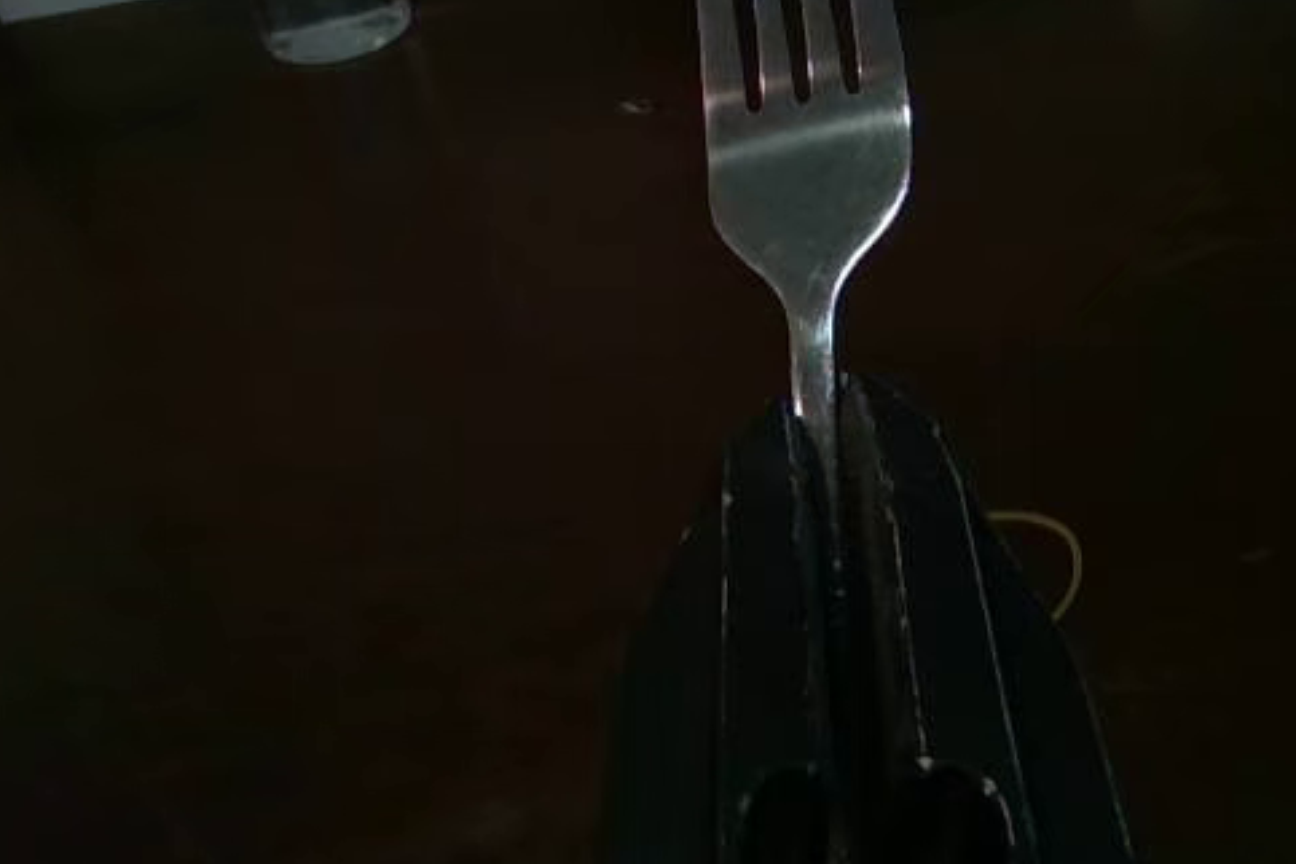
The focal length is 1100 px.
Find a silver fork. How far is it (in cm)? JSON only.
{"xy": [808, 173], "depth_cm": 11.7}
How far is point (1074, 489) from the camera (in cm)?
26.6
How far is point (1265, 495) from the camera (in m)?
0.26
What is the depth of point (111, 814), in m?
0.22
